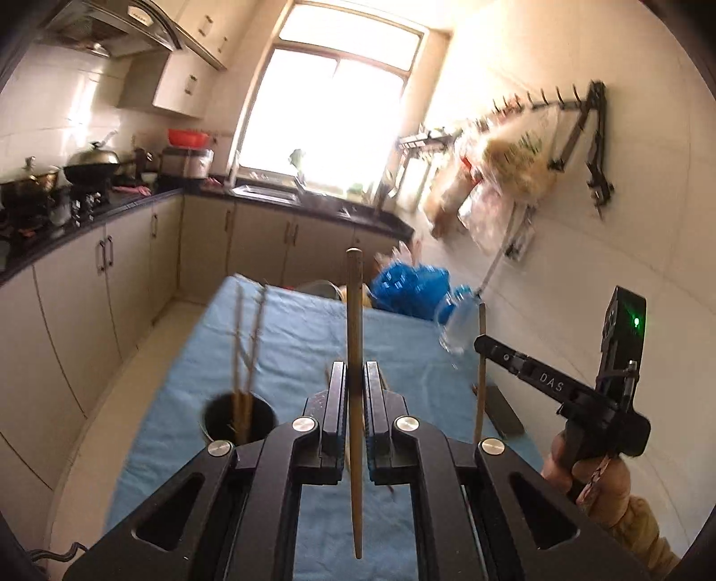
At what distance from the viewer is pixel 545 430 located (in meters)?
0.528

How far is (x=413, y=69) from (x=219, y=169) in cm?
173.9

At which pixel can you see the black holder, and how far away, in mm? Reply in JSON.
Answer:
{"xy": [239, 418], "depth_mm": 255}

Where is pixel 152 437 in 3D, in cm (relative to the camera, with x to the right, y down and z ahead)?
(-26.1, 17.9, 24.7)

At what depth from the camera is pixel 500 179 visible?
2.228 feet

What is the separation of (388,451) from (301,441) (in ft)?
0.086

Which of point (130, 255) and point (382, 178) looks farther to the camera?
point (382, 178)

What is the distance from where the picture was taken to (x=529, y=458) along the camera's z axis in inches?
16.01

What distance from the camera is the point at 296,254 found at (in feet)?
5.377

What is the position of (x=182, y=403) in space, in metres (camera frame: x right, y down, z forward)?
(-0.250, 0.151, 0.319)

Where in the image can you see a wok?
[91,167]

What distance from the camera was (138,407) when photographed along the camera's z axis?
86.9 cm

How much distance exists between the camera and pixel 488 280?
0.898 m

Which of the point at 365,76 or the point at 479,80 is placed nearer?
the point at 479,80

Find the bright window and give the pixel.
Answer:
(331, 111)

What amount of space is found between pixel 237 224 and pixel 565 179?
162.3cm

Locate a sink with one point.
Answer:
[264,191]

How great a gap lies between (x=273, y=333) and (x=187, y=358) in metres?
0.194

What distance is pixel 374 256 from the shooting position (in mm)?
1704

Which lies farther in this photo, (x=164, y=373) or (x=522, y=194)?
(x=164, y=373)

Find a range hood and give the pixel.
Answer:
(112,27)

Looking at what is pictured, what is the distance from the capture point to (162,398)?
0.307m

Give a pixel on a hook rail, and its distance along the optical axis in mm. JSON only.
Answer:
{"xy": [550, 104], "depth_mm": 572}
